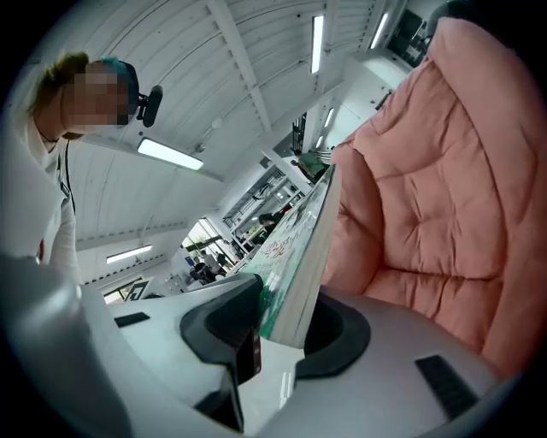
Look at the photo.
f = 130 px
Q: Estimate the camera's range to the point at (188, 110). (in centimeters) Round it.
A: Approximately 138 centimeters.
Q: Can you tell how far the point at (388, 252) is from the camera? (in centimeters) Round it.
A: Approximately 32 centimeters.
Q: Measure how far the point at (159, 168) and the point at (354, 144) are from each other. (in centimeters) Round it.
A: Approximately 275 centimeters.
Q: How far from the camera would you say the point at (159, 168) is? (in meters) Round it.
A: Approximately 1.74 meters.
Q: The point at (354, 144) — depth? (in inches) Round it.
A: Approximately 16 inches.
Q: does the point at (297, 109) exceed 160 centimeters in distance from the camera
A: Yes.
